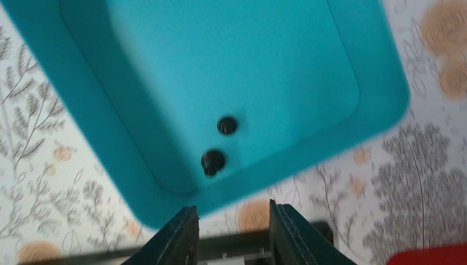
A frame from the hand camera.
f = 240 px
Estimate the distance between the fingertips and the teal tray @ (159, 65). 13.7 cm
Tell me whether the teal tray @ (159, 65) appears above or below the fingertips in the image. above
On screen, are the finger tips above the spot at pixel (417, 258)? yes
